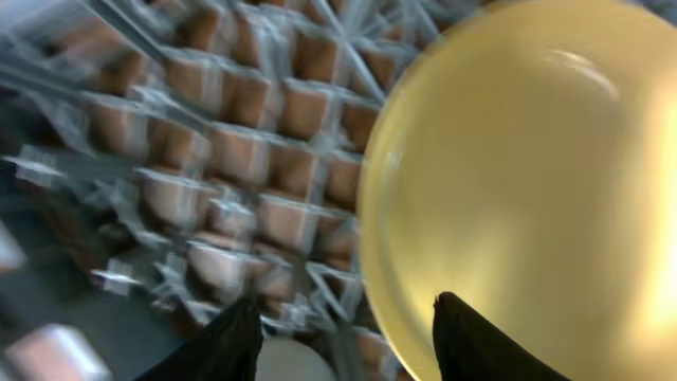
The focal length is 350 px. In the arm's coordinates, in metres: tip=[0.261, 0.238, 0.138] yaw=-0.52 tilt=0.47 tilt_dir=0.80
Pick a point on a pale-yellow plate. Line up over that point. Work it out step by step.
Pale-yellow plate: pixel (528, 180)
Going straight down, the gripper lands at: (314, 240)
Error right in the image ≈ 0.134 m
Error up in the image ≈ 0.041 m
Image right, in the arm's axes = (cos(yaw), sin(yaw)) = (cos(-0.52), sin(-0.52)) = (0.868, -0.497)
Image up, in the arm's axes = (-sin(yaw), cos(yaw)) = (0.497, 0.868)
Move = error right × image right + error up × image up = 0.134 × (0.868, -0.497) + 0.041 × (0.497, 0.868) = (0.137, -0.031) m
Goal = tip + move = (0.261, 0.238) + (0.137, -0.031) = (0.398, 0.207) m
Distance to move = √(0.137² + (-0.031)²) = 0.140 m
Lined up before moving (within 0.02 m)? 0.140 ≥ 0.02, so no
